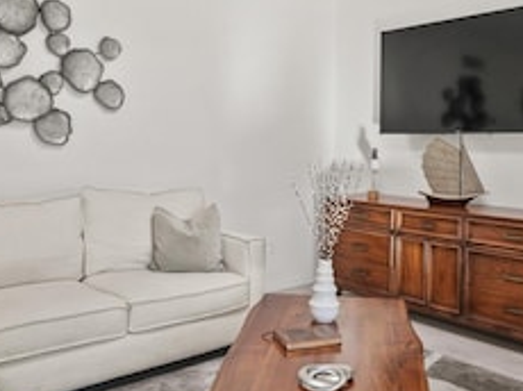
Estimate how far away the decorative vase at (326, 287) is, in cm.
237.3
